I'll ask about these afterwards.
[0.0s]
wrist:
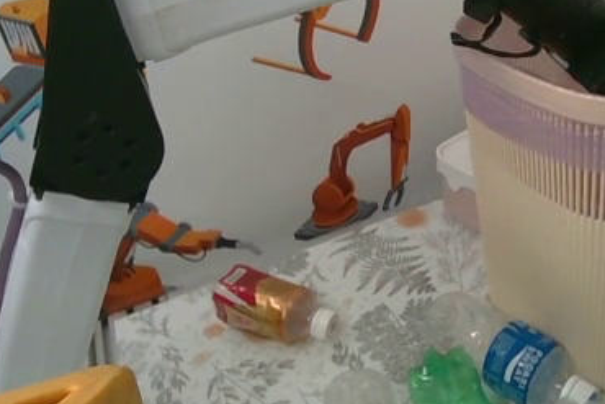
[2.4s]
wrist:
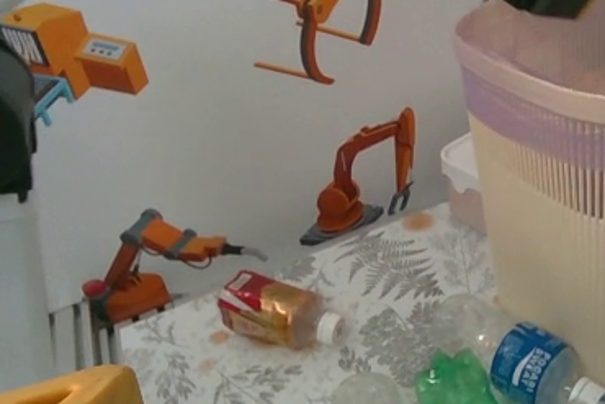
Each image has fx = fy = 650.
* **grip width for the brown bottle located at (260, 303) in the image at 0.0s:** 6 cm
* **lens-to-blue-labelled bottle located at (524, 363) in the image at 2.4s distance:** 53 cm
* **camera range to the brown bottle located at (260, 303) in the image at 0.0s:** 65 cm
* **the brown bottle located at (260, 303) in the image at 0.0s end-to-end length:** 13 cm
